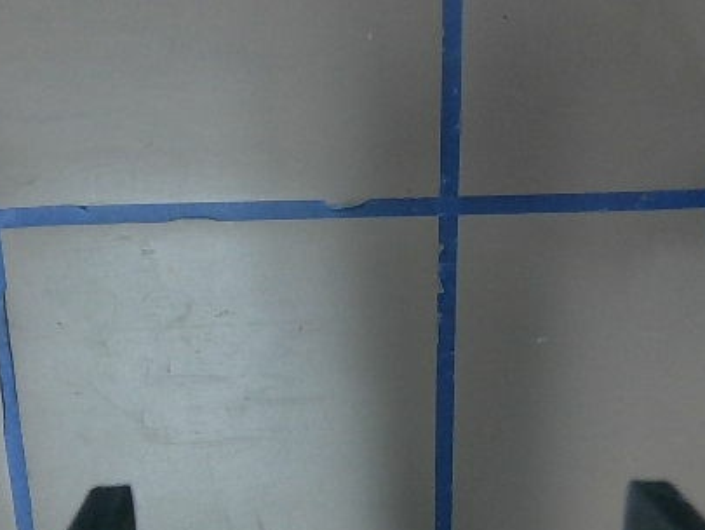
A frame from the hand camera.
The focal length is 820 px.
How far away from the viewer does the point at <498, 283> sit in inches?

roughly 16.9 in

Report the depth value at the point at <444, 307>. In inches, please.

roughly 17.0 in

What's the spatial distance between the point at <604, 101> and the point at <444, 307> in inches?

roughly 5.1 in

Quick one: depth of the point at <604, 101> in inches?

roughly 16.3 in

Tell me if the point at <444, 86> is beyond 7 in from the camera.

yes

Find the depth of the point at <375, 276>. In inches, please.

roughly 16.8 in

